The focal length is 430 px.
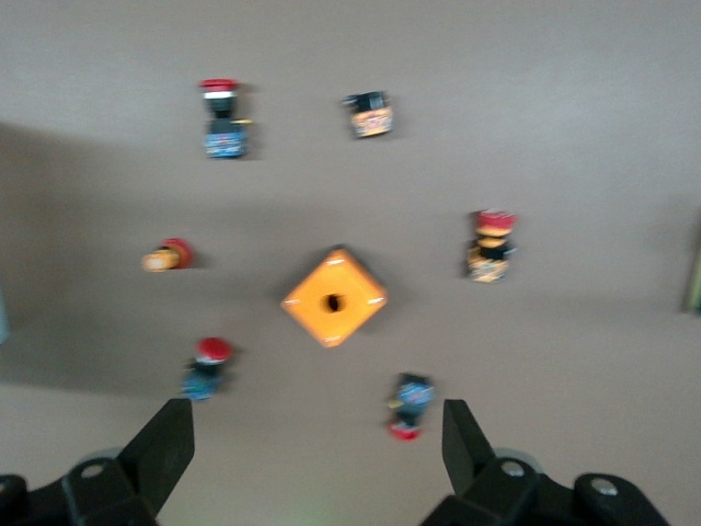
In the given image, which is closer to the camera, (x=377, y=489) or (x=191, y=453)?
(x=191, y=453)

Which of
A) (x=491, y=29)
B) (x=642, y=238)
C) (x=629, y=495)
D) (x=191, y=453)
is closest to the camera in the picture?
(x=629, y=495)

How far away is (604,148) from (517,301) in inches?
7.38

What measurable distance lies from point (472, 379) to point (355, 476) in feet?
0.70

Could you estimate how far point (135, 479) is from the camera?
0.11 m

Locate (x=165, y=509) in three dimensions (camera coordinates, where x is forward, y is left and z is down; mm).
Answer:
(629, 281, 361)

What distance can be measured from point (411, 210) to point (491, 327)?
170mm

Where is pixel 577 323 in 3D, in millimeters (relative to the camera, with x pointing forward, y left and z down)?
(497, -264, 66)

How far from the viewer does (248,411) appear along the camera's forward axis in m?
0.57

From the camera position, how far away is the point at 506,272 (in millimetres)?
486

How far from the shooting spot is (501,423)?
0.54 metres

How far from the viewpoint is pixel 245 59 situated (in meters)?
0.45

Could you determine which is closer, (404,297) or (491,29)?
(491,29)

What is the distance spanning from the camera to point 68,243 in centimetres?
52.1

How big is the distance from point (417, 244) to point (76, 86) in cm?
42.1

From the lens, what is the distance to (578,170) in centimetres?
45.0

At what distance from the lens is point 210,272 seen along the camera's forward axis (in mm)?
516

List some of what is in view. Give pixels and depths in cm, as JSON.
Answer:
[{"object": "cube", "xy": [334, 297], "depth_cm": 45.8}]
